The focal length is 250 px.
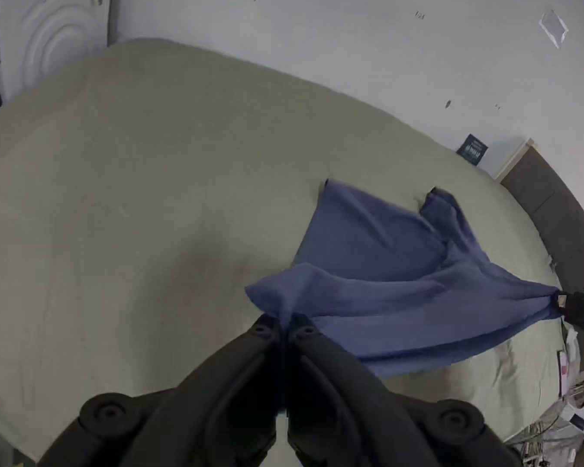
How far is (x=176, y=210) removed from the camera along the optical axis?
0.958 feet

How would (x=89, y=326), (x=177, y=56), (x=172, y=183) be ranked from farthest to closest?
(x=177, y=56), (x=172, y=183), (x=89, y=326)

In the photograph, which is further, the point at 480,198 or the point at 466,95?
the point at 466,95

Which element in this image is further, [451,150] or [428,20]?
[451,150]

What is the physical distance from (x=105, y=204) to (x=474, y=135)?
1.486m

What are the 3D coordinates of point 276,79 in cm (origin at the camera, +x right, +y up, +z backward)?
(-5.0, 52.5, -72.7)

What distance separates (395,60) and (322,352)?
3.676 feet

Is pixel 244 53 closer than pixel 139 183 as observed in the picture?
No

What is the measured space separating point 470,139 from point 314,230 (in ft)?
4.029

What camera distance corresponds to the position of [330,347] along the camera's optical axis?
8.4 cm

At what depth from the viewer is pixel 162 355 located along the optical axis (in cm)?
19.5

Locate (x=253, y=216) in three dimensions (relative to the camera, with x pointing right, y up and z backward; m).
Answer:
(-0.052, 0.023, -0.331)

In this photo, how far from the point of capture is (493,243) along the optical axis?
0.568 metres

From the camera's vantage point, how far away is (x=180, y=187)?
0.315 meters

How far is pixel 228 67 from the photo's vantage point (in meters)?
0.664

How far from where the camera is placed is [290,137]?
48.6 centimetres

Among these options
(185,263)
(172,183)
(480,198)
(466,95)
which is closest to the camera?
(185,263)

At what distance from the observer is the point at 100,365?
0.163 m

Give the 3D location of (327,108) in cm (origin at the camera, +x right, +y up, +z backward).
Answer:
(11.3, 38.0, -68.1)

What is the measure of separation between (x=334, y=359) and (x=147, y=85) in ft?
2.108

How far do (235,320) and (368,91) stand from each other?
1.050 metres

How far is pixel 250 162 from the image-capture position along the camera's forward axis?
0.394 metres

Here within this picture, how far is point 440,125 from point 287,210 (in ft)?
3.561
